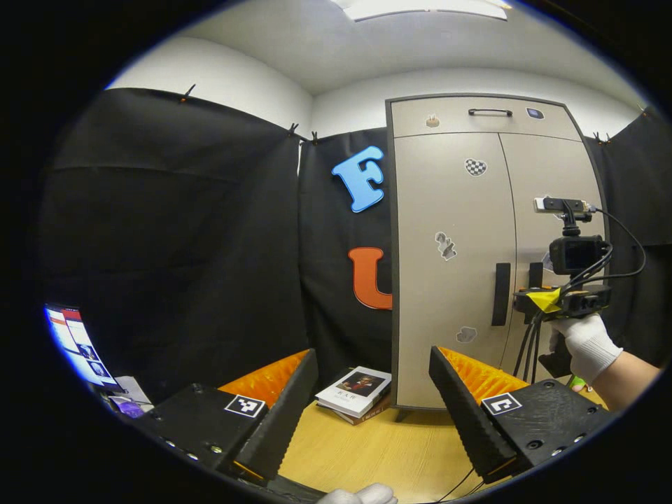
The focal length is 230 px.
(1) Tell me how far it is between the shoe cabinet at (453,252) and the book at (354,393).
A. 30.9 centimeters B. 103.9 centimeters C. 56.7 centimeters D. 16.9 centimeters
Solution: C
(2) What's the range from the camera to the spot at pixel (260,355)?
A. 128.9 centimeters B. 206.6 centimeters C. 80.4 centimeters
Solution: C
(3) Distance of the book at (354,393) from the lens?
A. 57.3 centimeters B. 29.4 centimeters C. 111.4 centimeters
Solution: A
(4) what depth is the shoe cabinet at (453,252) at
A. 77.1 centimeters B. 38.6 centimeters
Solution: B
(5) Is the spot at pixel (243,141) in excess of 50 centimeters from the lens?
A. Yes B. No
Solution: A
